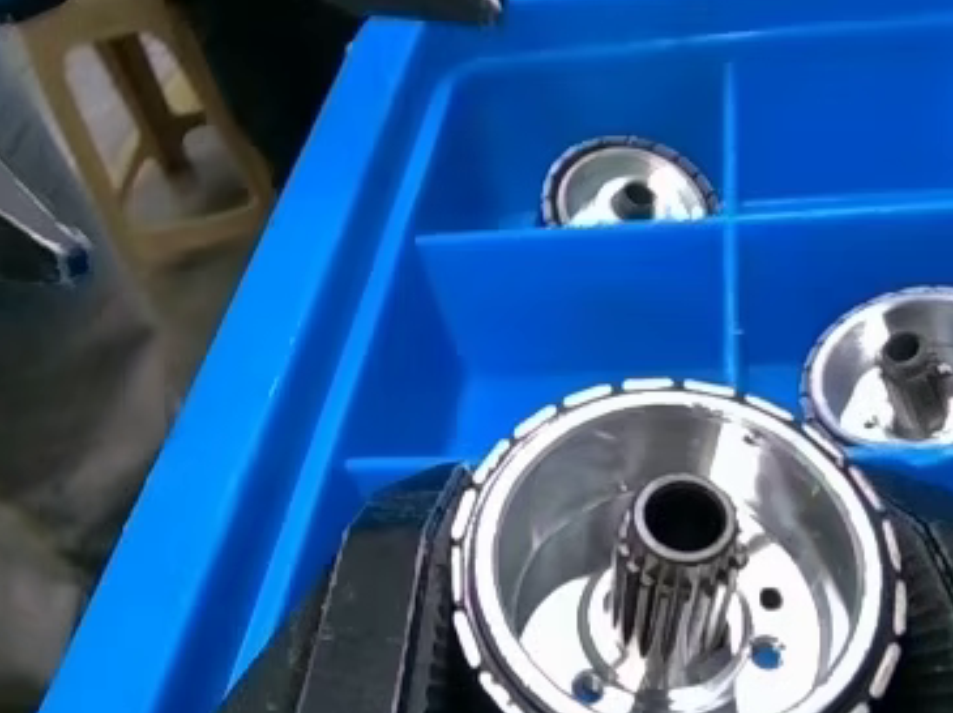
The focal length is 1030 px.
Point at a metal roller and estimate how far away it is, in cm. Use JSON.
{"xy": [682, 599], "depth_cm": 7.4}
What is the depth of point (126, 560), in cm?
12.5
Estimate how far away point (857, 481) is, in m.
0.080
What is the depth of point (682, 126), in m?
0.206
